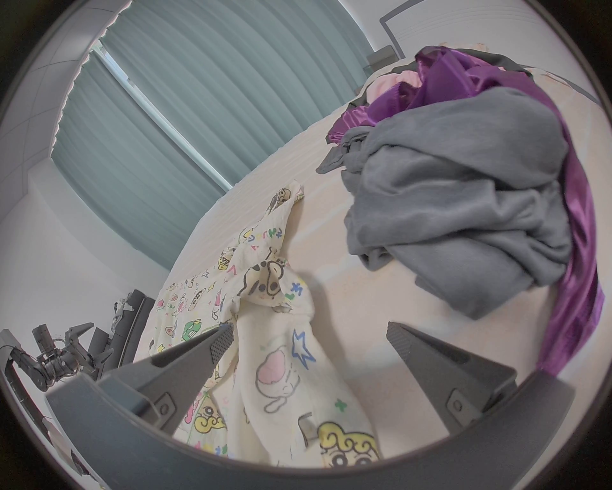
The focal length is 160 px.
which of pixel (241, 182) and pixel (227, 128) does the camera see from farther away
pixel (227, 128)

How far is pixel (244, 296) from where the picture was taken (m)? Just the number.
0.115

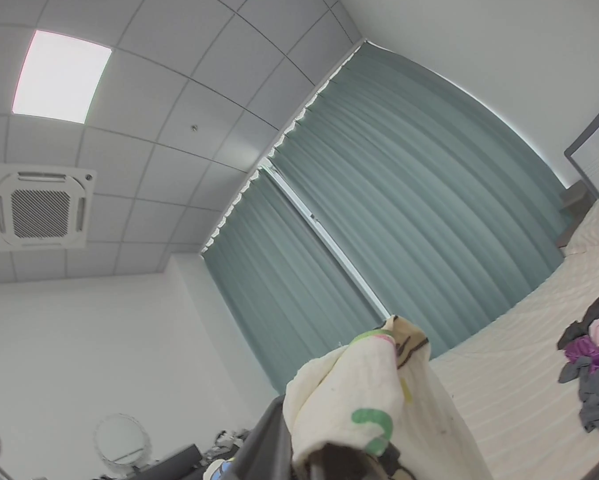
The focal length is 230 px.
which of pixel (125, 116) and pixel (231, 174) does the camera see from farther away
pixel (231, 174)

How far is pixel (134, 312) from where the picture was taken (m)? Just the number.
2.235

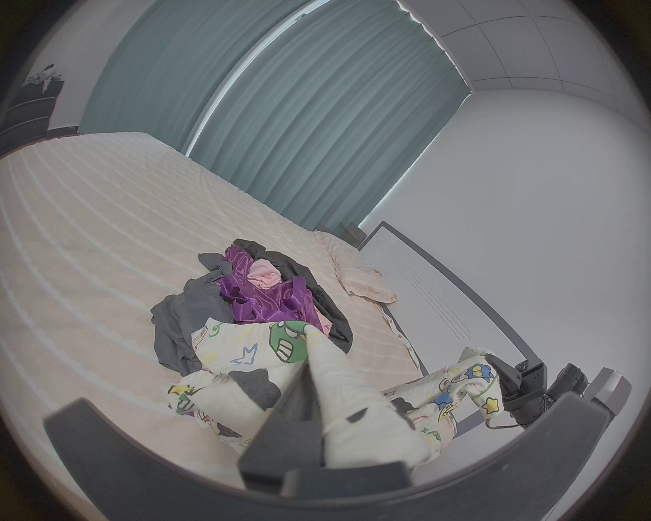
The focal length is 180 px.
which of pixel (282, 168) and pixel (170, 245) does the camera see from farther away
pixel (282, 168)

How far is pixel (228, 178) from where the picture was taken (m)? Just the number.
1.333

